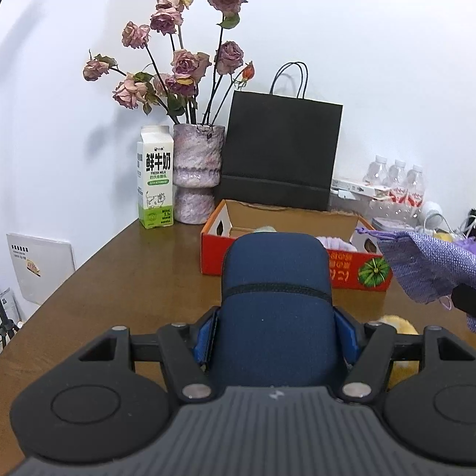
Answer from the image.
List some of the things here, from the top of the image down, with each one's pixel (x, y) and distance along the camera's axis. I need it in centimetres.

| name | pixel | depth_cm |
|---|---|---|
| dried pink rose | [134, 36] | 39.0 |
| dried pink rose | [230, 56] | 43.4 |
| dried pink rose | [185, 64] | 41.5 |
| dried pink rose | [93, 69] | 40.6 |
| dried pink rose | [157, 85] | 51.3 |
| dried pink rose | [186, 88] | 45.7 |
| dried pink rose | [128, 93] | 41.1 |
| milk carton | [155, 149] | 52.7 |
| black paper bag | [277, 150] | 59.0 |
| clear plastic bottle | [376, 174] | 70.3 |
| clear plastic bottle | [396, 179] | 71.2 |
| clear plastic bottle | [415, 186] | 70.6 |
| red cardboard box | [367, 270] | 43.7 |

